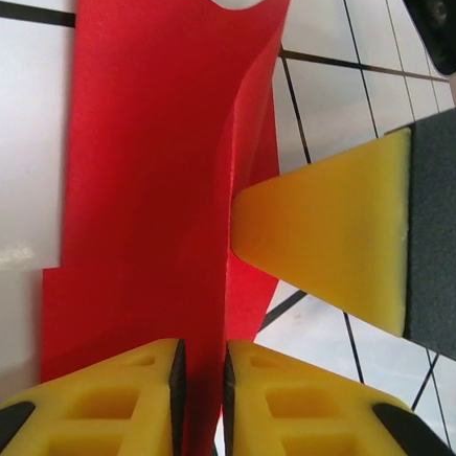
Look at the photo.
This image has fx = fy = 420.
**Question:** How far ahead, along the approach direction, is the tile seen at column 386, row 89 from the gripper fingers?
**Answer:** 23.1 centimetres.

**Question:** Before grasping the red paper sheet seen at column 173, row 118, what lateral and vertical alignment move is needed?
**Answer:** 0.9 centimetres left, 4.2 centimetres up.

**Question:** The tile seen at column 386, row 89, left of the hand or right of it?
**Answer:** Right.

**Question:** Depth to the red paper sheet seen at column 173, row 118, please.
**Answer:** 12.1 centimetres.

